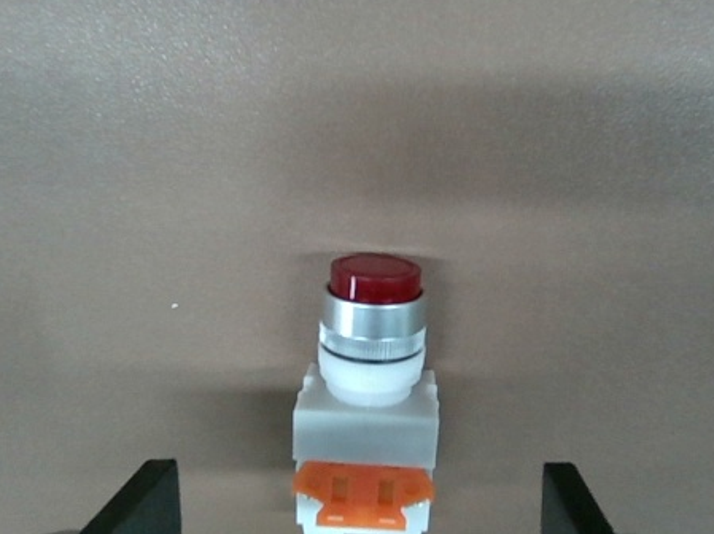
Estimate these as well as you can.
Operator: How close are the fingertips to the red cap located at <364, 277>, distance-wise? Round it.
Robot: 0.06 metres.
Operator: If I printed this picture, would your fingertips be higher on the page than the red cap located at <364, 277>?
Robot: No.
